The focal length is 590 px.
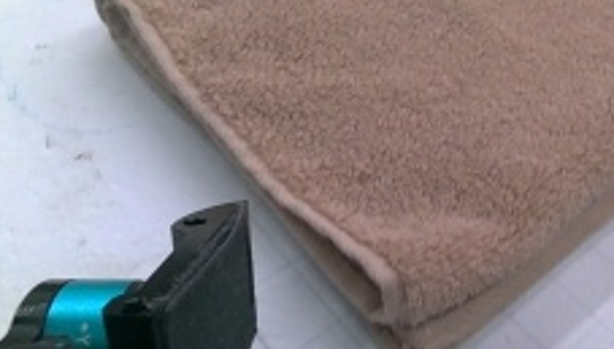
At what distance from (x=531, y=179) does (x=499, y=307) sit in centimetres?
3.8

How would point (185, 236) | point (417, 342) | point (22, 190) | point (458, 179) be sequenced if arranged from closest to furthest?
1. point (185, 236)
2. point (417, 342)
3. point (458, 179)
4. point (22, 190)

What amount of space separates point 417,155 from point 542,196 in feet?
0.12

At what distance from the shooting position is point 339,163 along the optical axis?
0.17 meters

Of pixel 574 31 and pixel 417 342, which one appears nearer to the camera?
pixel 417 342

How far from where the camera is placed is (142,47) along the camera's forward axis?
0.724 ft

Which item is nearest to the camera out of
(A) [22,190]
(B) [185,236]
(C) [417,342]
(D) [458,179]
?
(B) [185,236]

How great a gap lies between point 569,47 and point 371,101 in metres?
0.08

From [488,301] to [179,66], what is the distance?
124 mm

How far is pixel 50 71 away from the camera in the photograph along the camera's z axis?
23.6 cm

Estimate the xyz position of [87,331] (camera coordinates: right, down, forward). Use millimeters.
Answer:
(-28, 21, 80)

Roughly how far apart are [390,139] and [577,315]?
0.249 feet

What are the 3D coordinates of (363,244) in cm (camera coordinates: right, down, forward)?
(1.5, 1.8, 14.8)

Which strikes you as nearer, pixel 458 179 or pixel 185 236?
pixel 185 236

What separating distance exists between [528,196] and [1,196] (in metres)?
0.16

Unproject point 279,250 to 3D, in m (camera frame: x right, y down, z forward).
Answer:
(-0.008, 0.023, 0.179)

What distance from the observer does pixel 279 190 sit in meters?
0.17

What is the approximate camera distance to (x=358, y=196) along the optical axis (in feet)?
0.54

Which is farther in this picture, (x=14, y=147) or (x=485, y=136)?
(x=14, y=147)

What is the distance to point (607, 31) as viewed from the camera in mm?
211

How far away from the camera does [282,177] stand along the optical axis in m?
0.17

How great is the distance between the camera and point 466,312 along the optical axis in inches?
5.95

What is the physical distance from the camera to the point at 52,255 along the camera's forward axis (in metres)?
0.18
